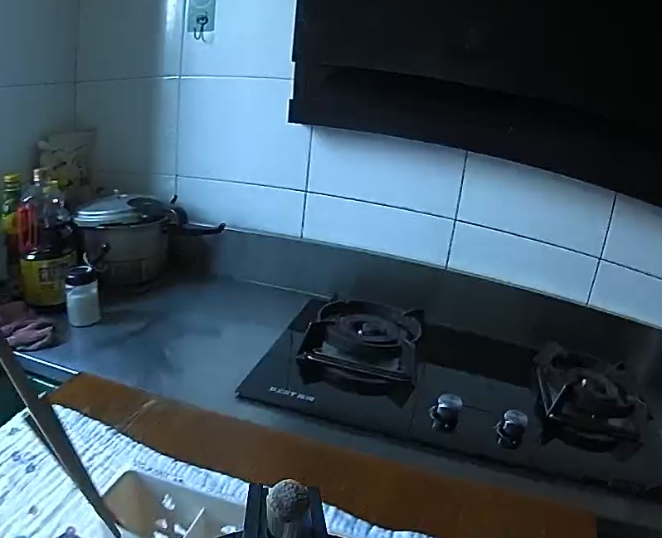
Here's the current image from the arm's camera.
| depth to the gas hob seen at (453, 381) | 87.7 cm |
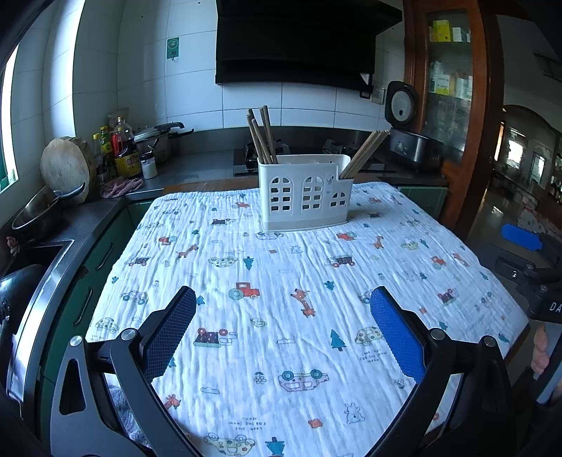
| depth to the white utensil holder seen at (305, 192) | 41.3 cm |
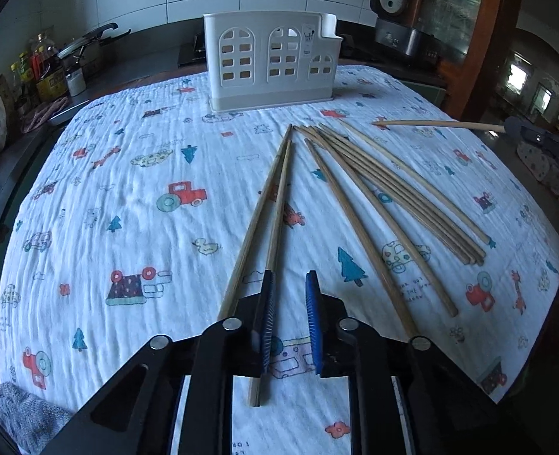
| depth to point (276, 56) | 25.4 cm |
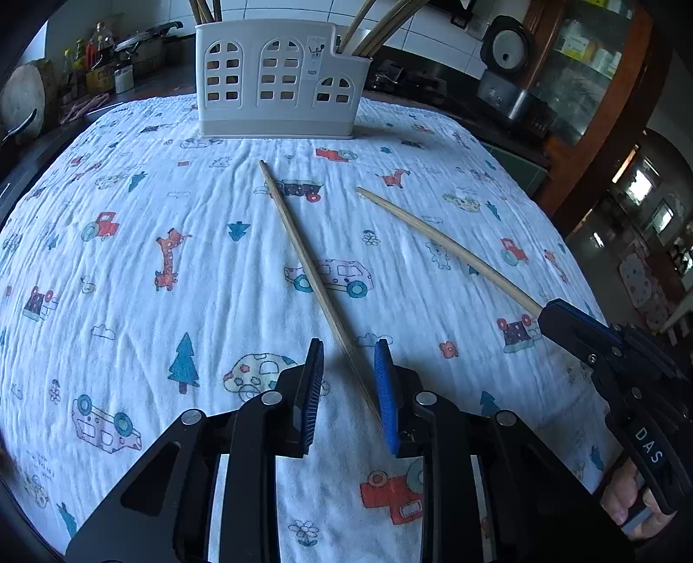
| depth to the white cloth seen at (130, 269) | 13.5 cm |
